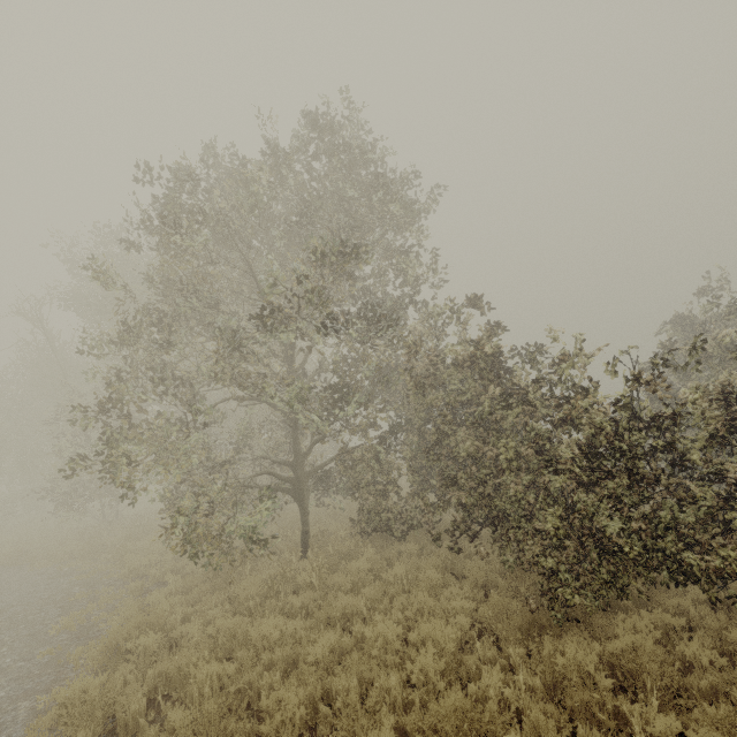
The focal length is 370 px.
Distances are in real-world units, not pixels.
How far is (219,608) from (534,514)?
6.78m

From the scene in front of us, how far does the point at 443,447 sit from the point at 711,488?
16.3 ft

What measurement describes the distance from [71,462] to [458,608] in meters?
8.66

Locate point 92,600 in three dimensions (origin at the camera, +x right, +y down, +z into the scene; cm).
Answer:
(-753, 633, 1005)

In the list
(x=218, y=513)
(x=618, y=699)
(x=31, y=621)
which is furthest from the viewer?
(x=31, y=621)

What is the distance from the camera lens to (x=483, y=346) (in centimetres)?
775

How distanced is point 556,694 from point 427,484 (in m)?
6.28

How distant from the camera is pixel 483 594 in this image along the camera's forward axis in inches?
285

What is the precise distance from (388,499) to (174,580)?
6357mm

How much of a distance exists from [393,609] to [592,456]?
4.33 meters

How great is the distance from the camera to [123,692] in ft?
17.4

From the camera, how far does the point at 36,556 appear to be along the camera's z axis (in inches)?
588

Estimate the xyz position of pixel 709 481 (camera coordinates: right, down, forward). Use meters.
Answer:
(4.47, 1.48, 4.82)

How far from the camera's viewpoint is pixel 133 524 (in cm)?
1691

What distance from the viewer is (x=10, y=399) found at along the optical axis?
869 inches

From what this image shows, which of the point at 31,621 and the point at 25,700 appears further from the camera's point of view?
the point at 31,621

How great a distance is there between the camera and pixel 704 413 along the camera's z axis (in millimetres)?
4918

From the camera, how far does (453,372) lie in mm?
8234

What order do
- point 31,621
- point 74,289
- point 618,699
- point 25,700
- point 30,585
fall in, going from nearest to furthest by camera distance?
point 618,699 → point 25,700 → point 31,621 → point 30,585 → point 74,289

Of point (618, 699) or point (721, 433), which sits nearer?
point (618, 699)

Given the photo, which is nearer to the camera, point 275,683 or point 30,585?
point 275,683

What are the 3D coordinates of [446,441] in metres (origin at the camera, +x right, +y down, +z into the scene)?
(1.92, 1.81, 9.12)

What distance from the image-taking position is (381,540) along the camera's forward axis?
10891mm
